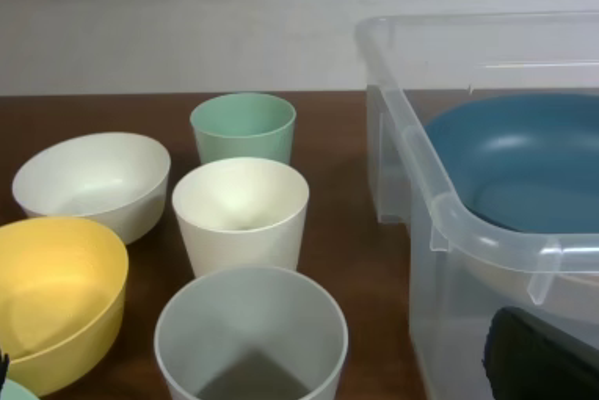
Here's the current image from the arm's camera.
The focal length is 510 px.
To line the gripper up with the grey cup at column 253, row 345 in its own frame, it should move 0.2 cm to the right and 12.7 cm down.
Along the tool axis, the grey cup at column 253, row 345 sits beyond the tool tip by 11.9 cm.
